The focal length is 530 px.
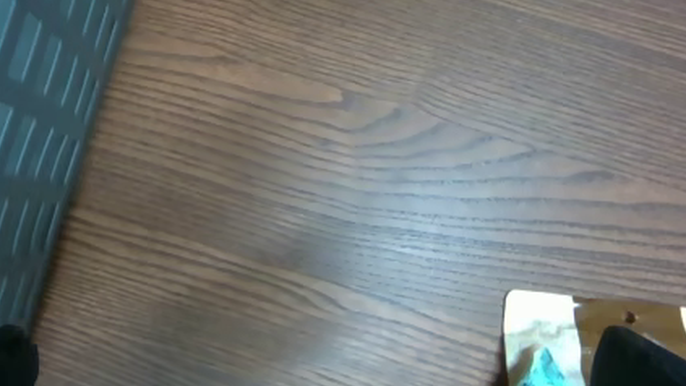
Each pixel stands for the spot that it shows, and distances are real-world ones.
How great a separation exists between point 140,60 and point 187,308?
0.165 metres

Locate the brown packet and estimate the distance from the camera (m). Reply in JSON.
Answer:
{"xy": [662, 323], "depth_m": 0.358}

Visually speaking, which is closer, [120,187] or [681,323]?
[120,187]

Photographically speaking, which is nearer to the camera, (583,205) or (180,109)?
(180,109)

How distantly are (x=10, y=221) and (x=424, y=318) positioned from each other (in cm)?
24.3

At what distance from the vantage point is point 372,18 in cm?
35.7

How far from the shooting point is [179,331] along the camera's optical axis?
1.073 ft

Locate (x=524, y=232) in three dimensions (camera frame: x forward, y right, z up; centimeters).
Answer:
(35.5, 11.8, -2.6)

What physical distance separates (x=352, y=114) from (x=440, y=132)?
6.0 centimetres

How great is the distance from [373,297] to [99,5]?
9.36 inches

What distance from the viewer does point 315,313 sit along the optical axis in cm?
33.7

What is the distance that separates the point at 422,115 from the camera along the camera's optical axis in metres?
0.355

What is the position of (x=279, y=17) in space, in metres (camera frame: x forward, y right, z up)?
(0.350, -0.043, 0.119)

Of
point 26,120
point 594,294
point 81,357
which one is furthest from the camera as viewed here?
point 594,294

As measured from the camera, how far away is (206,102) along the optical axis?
0.340m

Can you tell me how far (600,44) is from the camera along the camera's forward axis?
0.372 m

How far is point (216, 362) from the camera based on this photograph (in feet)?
1.077

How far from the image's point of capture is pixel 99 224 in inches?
12.85
